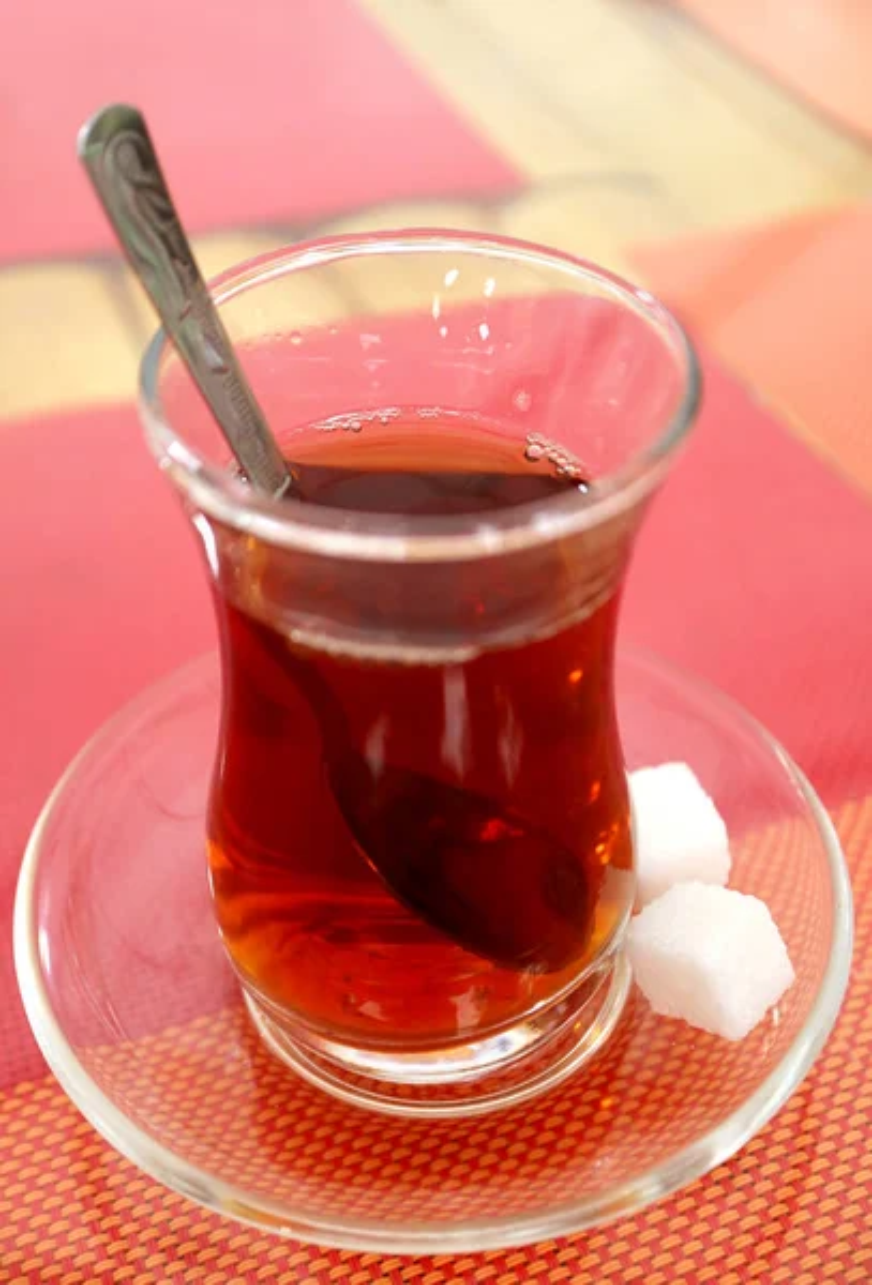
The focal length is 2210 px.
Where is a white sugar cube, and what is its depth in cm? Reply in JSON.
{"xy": [710, 958], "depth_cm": 27.1}
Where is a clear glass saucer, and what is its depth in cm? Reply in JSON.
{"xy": [324, 1149], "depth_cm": 26.4}
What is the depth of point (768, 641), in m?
0.339
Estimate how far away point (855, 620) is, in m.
0.341
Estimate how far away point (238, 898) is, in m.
0.270
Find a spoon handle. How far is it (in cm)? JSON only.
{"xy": [174, 283], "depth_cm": 23.1}
